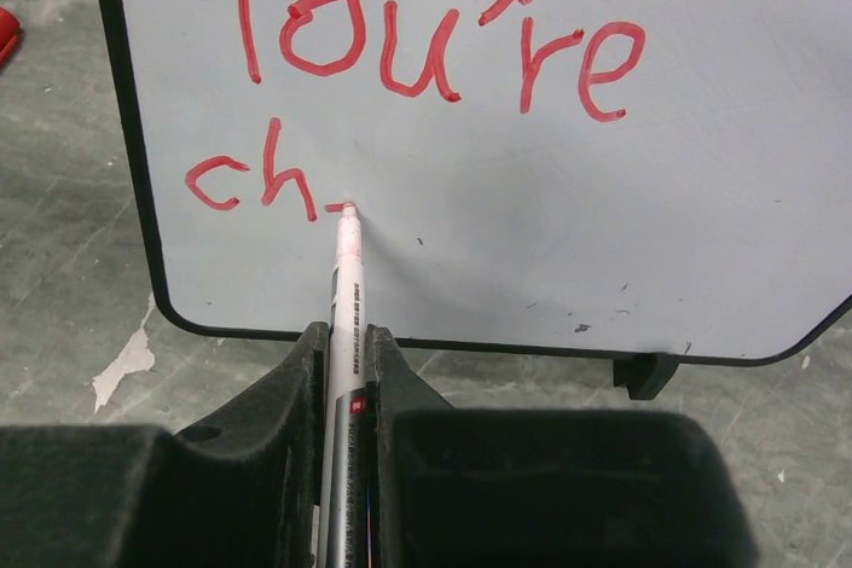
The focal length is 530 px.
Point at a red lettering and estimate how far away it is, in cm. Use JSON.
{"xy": [290, 29], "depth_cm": 14.2}
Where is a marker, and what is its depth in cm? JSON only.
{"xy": [343, 486], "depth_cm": 10.7}
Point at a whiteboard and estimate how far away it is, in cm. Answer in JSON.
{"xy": [632, 216], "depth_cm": 19.2}
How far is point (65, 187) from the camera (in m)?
0.243
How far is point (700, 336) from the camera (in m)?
0.242
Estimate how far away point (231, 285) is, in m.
0.207
